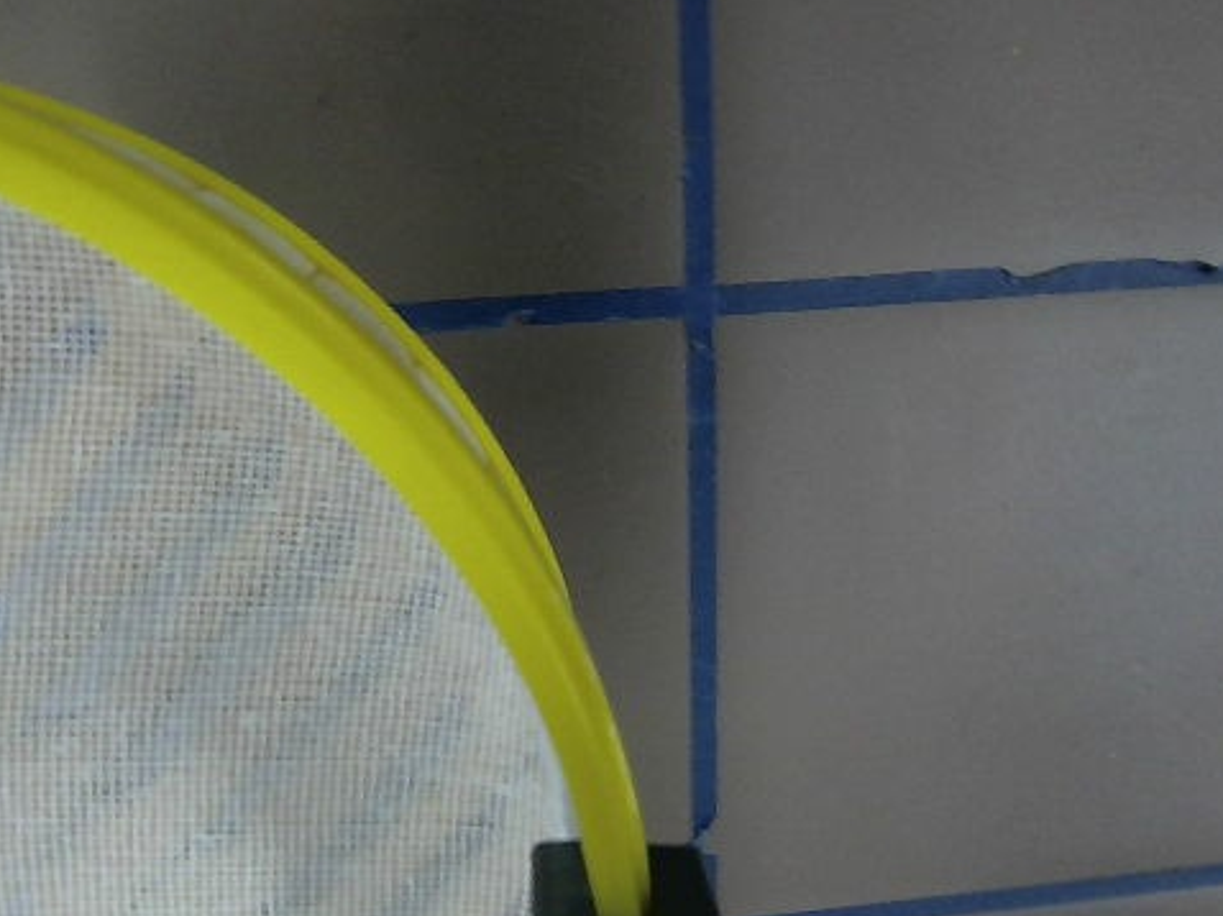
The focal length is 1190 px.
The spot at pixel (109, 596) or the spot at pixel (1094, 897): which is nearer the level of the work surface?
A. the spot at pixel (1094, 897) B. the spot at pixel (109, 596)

A. the spot at pixel (1094, 897)

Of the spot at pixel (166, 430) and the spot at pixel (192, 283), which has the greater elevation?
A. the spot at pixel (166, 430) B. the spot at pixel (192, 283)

B. the spot at pixel (192, 283)

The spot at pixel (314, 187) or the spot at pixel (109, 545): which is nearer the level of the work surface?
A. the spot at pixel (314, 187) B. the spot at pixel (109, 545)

A. the spot at pixel (314, 187)

